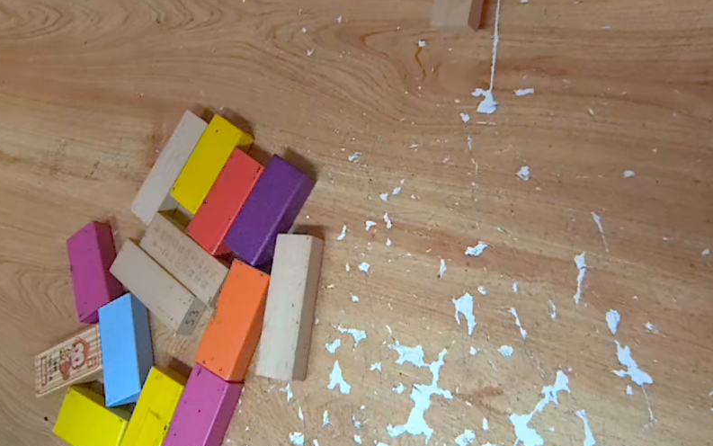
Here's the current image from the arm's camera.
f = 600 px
(1) Need to know the nearer one: point (x=13, y=4) or the printed block @ (x=67, y=361). Tell me briefly.
Solution: The nearer one is the printed block @ (x=67, y=361).
(2) Give me the range from the camera to point (x=611, y=79). Tell me briefly.
Solution: The depth is 0.304 metres.
(3) Need depth of point (x=609, y=429) from the camera. Tell me briefly.
Solution: It's about 0.272 metres away.
(4) Between point (x=98, y=259) and point (x=676, y=376), which is nearer the lens? Tell me briefly.
Solution: point (x=676, y=376)
(5) Compute the depth of point (x=401, y=433) in camera coordinates. Tell me briefly.
Solution: Estimated at 0.314 metres.
